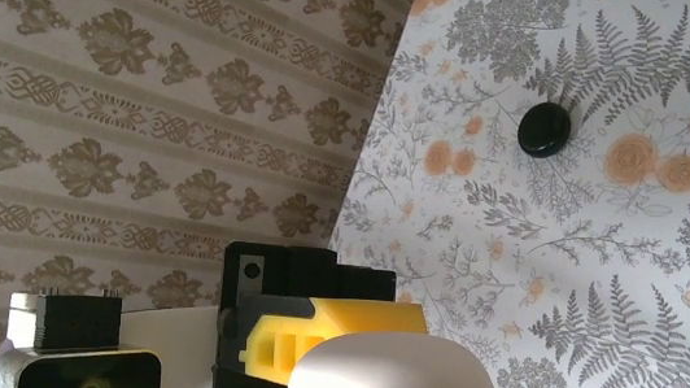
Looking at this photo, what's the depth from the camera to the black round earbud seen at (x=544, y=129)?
Around 440 mm
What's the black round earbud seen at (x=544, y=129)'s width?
Around 46 mm
